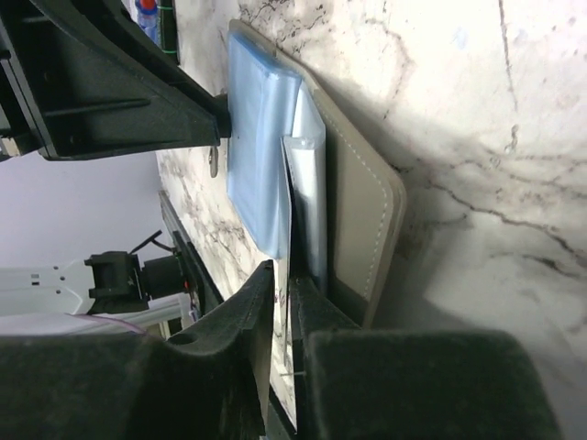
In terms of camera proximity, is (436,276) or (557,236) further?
(436,276)

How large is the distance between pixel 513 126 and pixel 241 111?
0.13 meters

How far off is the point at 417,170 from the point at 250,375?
0.07 meters

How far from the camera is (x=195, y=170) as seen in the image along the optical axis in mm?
373

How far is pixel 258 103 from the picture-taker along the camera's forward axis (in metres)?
0.15

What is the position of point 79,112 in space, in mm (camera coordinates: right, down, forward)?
(-106, -54, 174)

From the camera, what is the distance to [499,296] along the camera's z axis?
8.1cm

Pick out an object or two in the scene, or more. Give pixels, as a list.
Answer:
- thin card (283, 307)

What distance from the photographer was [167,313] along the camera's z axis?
2.662 ft

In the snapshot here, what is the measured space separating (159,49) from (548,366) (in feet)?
0.70

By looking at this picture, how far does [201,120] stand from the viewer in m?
0.18

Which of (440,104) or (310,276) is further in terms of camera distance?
(310,276)

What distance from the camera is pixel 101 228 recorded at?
0.77 m

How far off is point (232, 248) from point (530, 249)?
0.25 m

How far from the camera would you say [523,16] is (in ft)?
0.21

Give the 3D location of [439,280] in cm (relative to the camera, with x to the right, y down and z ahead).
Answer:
(3.9, 1.6, 9.7)

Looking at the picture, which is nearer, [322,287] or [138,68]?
[322,287]

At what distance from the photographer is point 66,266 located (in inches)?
18.67
